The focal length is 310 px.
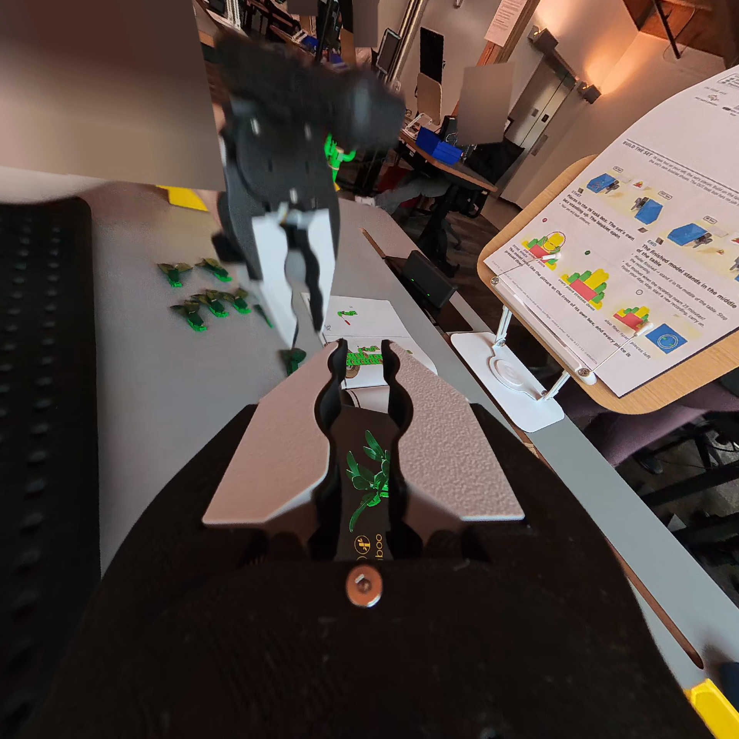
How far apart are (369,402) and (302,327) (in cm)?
15.2

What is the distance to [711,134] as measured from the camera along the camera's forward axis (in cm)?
38.0

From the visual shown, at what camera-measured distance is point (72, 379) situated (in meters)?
0.256

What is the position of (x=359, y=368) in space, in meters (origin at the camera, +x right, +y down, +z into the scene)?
(-0.014, -0.002, 0.433)

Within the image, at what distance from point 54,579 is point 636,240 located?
25.38 inches

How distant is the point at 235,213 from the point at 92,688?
210 mm

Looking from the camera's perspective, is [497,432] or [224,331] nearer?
[497,432]

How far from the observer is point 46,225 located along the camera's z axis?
1.141ft

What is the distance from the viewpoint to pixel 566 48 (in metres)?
4.944

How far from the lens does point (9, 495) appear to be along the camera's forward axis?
0.642 feet

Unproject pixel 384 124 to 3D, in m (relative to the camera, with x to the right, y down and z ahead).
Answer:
(0.007, -0.119, 0.151)

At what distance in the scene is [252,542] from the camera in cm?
6.0

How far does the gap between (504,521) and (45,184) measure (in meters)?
0.456

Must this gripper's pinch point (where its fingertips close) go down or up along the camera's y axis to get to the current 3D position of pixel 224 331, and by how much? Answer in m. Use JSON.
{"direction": "up", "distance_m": 0.034}

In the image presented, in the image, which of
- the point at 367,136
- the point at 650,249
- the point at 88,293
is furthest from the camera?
the point at 650,249

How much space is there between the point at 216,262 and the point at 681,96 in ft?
2.189

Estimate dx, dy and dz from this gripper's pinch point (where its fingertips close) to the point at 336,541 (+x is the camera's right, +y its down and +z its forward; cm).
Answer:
(-2.2, 13.6, 6.8)

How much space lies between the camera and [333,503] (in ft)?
0.755

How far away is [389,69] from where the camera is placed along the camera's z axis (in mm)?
3421

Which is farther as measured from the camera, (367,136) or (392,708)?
(367,136)

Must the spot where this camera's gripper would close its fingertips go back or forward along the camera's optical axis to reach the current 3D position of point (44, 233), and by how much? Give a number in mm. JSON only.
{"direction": "forward", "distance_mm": 187}

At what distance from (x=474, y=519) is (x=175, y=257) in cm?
50.7

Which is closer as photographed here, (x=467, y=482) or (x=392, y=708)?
(x=392, y=708)

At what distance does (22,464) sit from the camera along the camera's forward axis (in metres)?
0.208

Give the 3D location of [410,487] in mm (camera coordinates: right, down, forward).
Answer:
(9, 27, 70)

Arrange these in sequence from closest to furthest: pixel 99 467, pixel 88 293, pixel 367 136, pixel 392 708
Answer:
pixel 392 708 → pixel 367 136 → pixel 99 467 → pixel 88 293

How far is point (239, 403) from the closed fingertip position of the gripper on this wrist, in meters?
0.227
